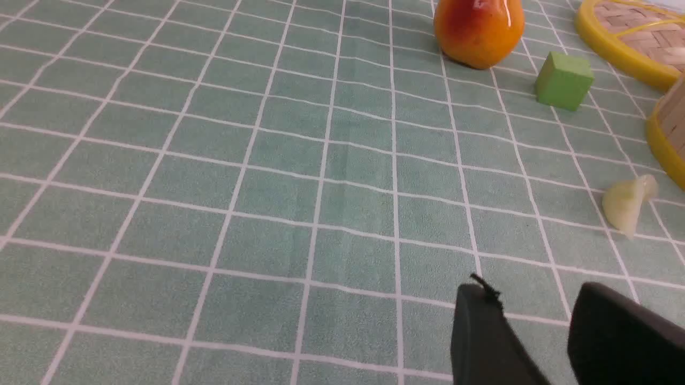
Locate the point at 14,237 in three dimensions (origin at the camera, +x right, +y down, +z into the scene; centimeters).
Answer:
(-15.4, 1.8, 22.6)

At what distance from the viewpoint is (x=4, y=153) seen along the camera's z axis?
0.854 ft

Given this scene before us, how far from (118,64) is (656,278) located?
380 millimetres

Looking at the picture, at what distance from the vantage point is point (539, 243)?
0.984 feet

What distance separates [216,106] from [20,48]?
0.14 metres

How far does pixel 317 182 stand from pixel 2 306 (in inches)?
6.55

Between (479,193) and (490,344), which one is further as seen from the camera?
(479,193)

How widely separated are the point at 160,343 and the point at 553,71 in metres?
0.37

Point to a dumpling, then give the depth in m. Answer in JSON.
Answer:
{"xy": [625, 202], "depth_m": 0.332}

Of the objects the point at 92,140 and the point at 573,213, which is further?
the point at 573,213

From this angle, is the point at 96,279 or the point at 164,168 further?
the point at 164,168

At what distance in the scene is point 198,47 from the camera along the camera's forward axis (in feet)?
1.23

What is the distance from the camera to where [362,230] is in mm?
276

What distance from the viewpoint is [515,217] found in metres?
0.31

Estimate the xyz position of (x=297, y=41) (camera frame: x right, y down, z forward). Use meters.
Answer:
(-0.042, -0.135, 0.415)

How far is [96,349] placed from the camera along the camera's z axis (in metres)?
0.20

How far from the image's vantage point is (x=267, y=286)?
0.24 meters

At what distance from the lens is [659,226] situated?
13.30 inches
